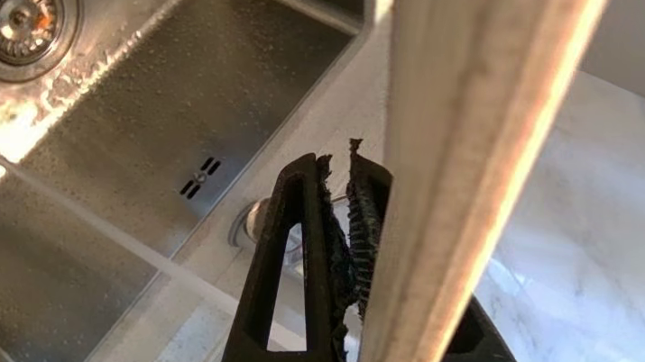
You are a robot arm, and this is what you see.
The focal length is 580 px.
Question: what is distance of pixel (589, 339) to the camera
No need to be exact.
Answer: 58 centimetres.

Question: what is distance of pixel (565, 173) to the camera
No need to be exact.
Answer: 68 centimetres.

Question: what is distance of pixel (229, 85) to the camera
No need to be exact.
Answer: 61 centimetres.

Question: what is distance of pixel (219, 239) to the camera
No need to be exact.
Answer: 55 centimetres.

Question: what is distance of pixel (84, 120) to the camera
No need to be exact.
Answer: 59 centimetres.

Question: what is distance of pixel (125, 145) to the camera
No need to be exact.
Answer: 58 centimetres.

